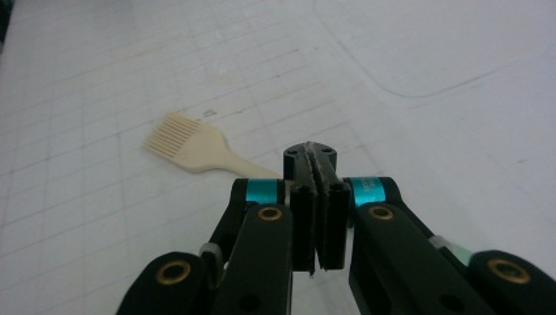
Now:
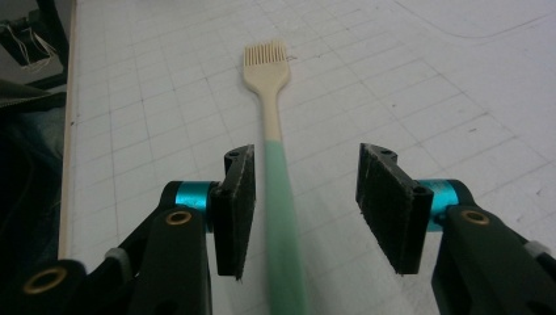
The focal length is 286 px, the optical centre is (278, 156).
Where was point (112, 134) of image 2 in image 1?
[8, 202]
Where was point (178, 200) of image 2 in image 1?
on the gripper
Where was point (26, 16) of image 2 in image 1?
out of view
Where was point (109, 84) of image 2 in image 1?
[19, 135]
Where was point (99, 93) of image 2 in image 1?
[6, 146]
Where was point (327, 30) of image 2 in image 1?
[256, 77]
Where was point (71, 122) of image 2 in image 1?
out of view
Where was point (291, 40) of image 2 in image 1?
[216, 87]
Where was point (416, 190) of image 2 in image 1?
on the gripper
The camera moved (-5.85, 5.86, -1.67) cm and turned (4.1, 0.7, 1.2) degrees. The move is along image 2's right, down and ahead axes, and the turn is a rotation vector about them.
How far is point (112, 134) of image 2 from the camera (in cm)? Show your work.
In image 1: (8, 202)
Lens distortion: small
Corrected for the turn = (8, 202) rotated by (-4.1, -0.7, -1.2) degrees = (-2, 230)
Disparity in x = -2 − 112 = -114 px
Pixels from centre = -2 − 278 = -280 px
Depth = (focal length × move right − pixels from centre × move ahead) / disparity = (286 × (-5.85) − (-280) × (-1.67)) / (-114) = (-1673.1 − 467.6) / (-114) = -2140.7 / (-114) = 18.8 cm
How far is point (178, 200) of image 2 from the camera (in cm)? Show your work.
In image 1: it moves with the camera, so can't triangulate
Estimated depth ≈ 7.8 cm
